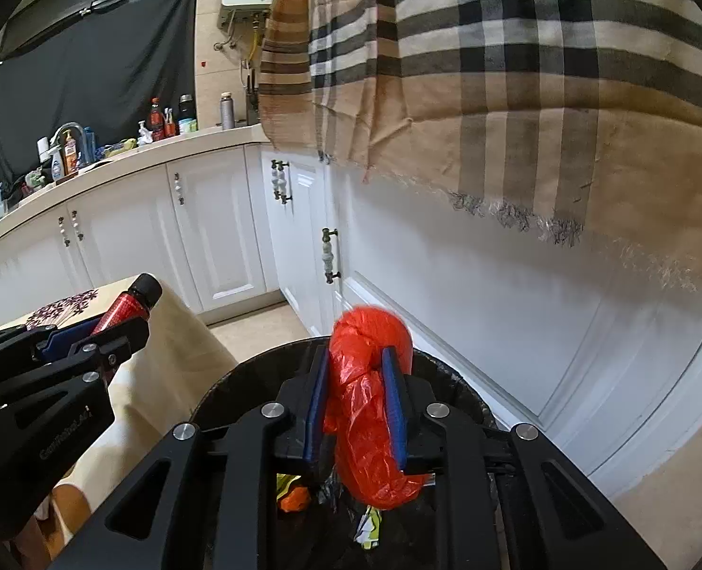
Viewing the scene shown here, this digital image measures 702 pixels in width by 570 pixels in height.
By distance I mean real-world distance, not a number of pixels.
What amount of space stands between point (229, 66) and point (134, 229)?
98.1 cm

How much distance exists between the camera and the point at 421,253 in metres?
0.354

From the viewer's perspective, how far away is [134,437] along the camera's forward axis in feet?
0.451

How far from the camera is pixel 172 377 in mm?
259

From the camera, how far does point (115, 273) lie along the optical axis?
0.853 m

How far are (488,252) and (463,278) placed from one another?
49 millimetres

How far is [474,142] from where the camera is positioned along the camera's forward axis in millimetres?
178

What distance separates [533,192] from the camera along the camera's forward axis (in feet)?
0.513

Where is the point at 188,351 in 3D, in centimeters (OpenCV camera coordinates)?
(-22.4, 9.2, 35.0)

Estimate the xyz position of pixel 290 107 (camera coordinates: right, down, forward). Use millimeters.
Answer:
(-102, -291, 410)

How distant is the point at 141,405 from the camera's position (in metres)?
0.166

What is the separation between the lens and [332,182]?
515mm

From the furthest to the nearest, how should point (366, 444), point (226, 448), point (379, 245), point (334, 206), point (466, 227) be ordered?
point (334, 206), point (379, 245), point (466, 227), point (366, 444), point (226, 448)

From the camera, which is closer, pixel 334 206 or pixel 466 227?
pixel 466 227

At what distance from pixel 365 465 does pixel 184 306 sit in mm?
360

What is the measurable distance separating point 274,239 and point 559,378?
3.349ft

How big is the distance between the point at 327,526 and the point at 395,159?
363 mm

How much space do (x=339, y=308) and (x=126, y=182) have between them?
2.829ft

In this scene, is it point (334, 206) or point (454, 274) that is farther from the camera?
point (334, 206)

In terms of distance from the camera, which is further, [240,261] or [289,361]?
[240,261]

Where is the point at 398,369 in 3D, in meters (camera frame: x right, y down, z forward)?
(0.017, 0.031, 0.102)

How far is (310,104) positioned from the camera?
0.411 meters

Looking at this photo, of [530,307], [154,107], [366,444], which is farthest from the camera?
[154,107]
